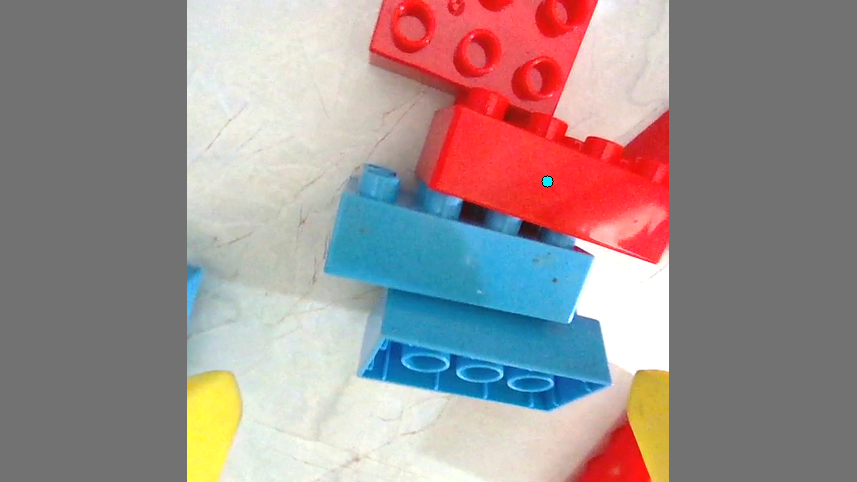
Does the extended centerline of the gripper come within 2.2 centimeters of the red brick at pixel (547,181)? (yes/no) No.
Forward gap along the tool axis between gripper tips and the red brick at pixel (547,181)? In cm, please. 1.9 centimeters from the fingertips.
